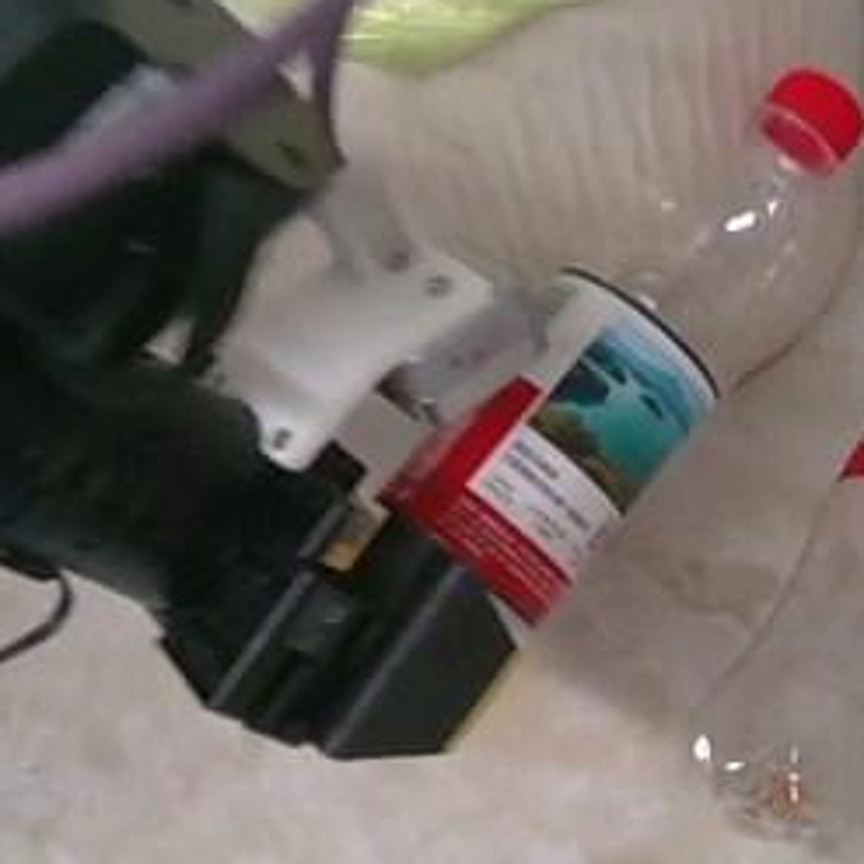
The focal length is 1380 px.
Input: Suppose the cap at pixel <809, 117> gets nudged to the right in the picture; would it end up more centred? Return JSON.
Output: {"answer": "no"}
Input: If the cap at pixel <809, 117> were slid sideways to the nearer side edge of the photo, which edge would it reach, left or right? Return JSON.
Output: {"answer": "right"}
